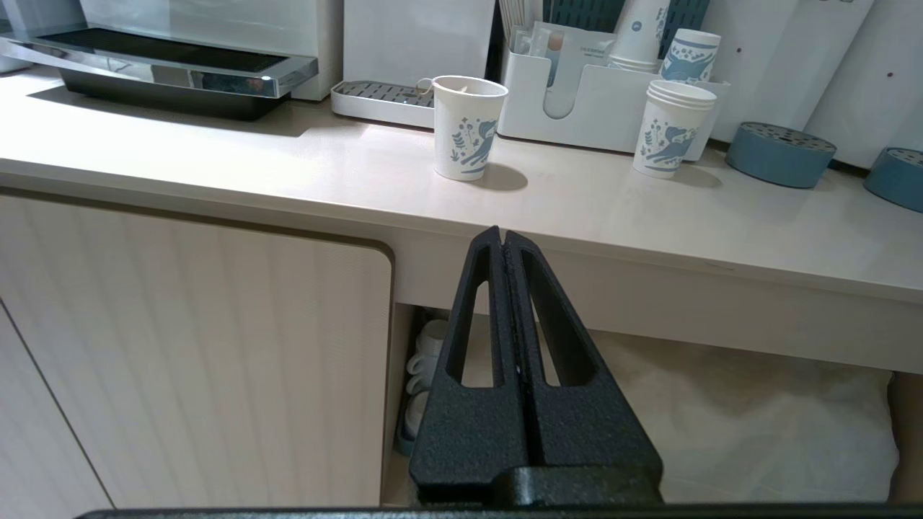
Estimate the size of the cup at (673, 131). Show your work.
Physical span ~ 11.3 cm
Edges: (664, 178), (684, 83)
Span in the image = sqrt((684 - 664)**2 + (178 - 83)**2) = 97 px
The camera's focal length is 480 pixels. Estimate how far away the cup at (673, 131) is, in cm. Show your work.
Depth = focal length * physical span / span in the image = 480 * 11.3 / 97 = 55.9 cm
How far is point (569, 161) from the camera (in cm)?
57.6
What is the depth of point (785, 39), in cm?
61.4
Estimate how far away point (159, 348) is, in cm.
51.1
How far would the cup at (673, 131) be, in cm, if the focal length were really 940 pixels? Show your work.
Depth = focal length * physical span / span in the image = 940 * 11.3 / 97 = 109.5 cm
